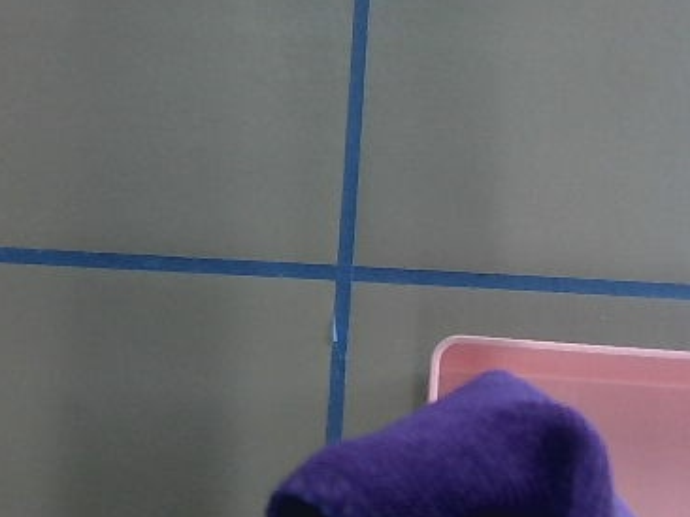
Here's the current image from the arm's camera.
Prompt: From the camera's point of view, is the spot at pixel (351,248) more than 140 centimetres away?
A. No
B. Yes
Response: A. No

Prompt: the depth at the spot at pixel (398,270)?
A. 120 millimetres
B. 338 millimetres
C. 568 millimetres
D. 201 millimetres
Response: C. 568 millimetres

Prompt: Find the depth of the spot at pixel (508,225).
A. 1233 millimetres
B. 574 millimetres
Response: B. 574 millimetres

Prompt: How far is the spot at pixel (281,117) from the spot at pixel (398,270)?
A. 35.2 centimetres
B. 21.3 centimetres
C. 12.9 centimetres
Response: C. 12.9 centimetres

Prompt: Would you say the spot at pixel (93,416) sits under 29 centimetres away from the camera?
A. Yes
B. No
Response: B. No

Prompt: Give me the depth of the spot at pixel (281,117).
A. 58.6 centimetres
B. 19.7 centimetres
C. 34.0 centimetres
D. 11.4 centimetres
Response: A. 58.6 centimetres

